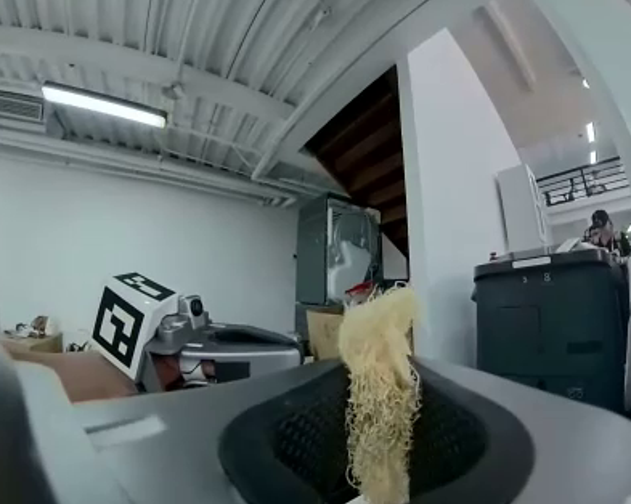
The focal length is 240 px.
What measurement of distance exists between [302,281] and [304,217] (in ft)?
1.802

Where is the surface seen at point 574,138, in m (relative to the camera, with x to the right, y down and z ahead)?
(5.125, -2.400, 2.829)

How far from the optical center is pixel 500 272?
708mm

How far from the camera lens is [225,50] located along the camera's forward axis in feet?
5.055

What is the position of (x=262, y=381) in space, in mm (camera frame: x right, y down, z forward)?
(-21, 46, 85)

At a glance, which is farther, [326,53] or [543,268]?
[326,53]

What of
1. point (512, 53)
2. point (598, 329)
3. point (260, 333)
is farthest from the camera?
point (512, 53)

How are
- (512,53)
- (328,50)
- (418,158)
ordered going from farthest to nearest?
(512,53), (328,50), (418,158)

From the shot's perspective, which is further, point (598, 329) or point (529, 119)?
point (529, 119)

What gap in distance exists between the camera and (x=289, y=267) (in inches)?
146.26

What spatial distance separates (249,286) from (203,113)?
2.167 meters

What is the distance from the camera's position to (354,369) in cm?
9.7

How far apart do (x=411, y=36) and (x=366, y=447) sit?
1.709 m

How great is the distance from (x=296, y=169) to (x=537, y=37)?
3758 mm

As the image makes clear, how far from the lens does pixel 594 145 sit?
265.3 centimetres

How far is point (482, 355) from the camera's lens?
747 millimetres

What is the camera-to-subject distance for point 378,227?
204.0 centimetres

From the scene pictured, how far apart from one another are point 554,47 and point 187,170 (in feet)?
17.345

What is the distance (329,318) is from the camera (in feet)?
3.618

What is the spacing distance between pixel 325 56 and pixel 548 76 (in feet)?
12.148

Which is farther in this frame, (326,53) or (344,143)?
(344,143)

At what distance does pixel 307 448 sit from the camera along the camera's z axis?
0.078 meters

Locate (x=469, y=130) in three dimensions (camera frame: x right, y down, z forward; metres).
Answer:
(1.136, -0.954, 1.473)
